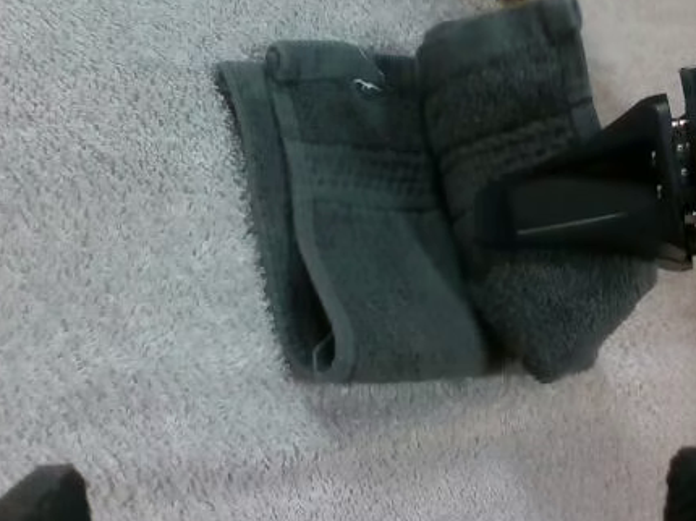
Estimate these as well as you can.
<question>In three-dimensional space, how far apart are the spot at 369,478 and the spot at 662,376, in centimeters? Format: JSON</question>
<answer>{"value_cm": 19.4}</answer>
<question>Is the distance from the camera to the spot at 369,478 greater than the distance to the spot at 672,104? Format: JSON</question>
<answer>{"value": false}</answer>
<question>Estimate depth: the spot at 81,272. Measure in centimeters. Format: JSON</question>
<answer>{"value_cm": 30.3}</answer>
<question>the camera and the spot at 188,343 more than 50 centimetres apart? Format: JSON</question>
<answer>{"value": false}</answer>
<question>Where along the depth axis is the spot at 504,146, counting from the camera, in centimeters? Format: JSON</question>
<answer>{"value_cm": 38.1}</answer>
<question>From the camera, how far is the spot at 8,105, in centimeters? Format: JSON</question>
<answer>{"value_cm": 30.2}</answer>
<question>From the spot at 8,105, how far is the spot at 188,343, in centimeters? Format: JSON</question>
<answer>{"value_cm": 9.2}</answer>
